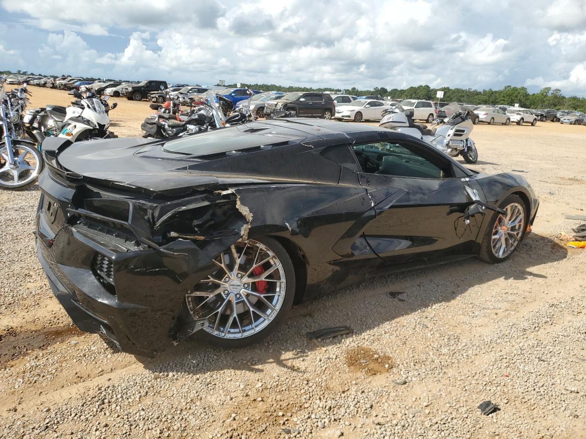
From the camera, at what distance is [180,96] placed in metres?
12.6

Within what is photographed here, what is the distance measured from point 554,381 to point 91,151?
3.75 meters

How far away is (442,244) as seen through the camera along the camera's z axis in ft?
13.2

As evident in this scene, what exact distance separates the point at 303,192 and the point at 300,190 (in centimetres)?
3

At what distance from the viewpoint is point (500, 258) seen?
4621 millimetres

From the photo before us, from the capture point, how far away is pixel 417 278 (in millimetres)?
4195

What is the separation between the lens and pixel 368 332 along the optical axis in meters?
3.27

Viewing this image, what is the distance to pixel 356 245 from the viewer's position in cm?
333

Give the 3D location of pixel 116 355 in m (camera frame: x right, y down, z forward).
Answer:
(-1.16, 0.90, 2.84)

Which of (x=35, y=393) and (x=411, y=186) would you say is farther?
(x=411, y=186)

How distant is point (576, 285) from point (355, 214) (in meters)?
2.69

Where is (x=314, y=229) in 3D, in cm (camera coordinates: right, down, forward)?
(15, 7, 301)

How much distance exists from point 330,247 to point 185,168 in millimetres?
1156

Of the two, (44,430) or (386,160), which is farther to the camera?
(386,160)

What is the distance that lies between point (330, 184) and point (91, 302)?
70.0 inches

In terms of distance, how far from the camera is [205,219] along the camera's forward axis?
8.44ft

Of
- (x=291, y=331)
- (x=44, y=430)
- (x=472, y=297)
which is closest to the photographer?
(x=44, y=430)

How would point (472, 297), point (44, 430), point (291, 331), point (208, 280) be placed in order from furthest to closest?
point (472, 297) > point (291, 331) > point (208, 280) > point (44, 430)

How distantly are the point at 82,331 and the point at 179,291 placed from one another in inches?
39.1

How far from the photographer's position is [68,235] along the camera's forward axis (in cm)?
256

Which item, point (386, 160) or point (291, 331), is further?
point (386, 160)

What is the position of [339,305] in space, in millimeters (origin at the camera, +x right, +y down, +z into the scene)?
(385, 723, 3615)

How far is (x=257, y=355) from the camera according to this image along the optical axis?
292 cm
